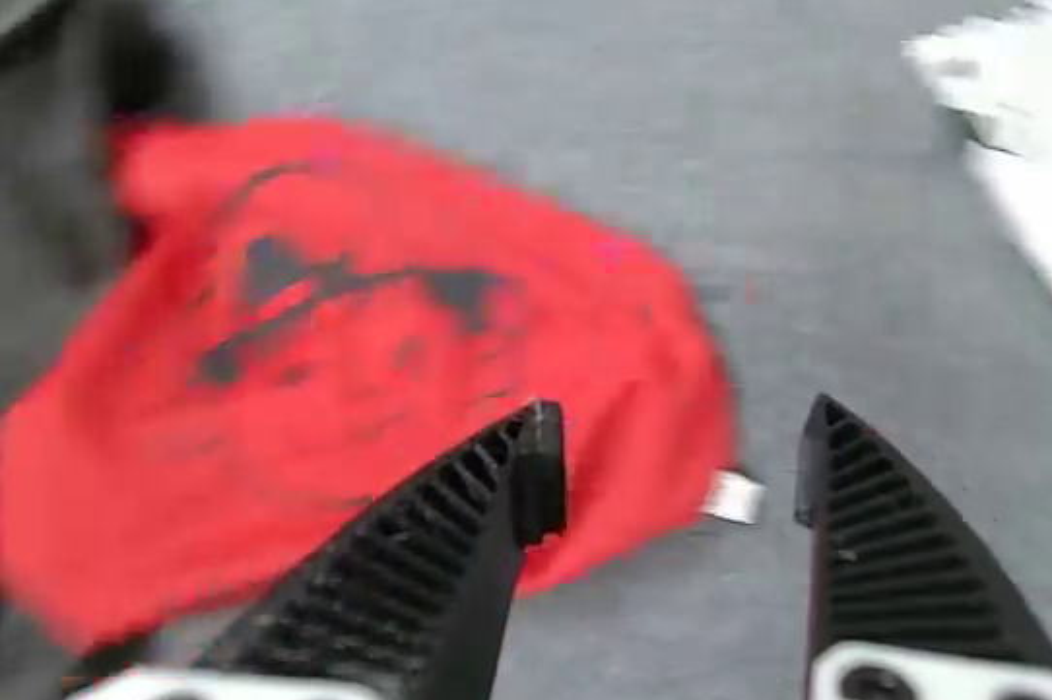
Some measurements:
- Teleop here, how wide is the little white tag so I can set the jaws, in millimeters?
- Roughly 20 mm.
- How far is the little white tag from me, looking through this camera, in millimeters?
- Roughly 334 mm.
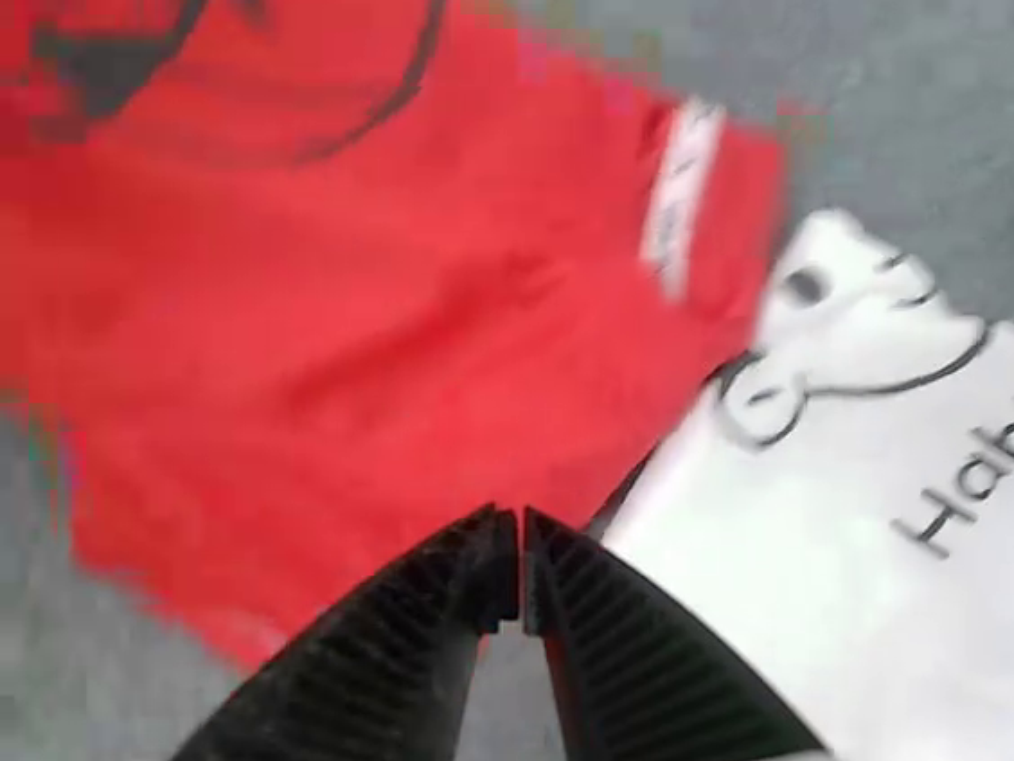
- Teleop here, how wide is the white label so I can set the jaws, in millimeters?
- Roughly 13 mm.
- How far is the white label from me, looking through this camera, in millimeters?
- Roughly 223 mm.
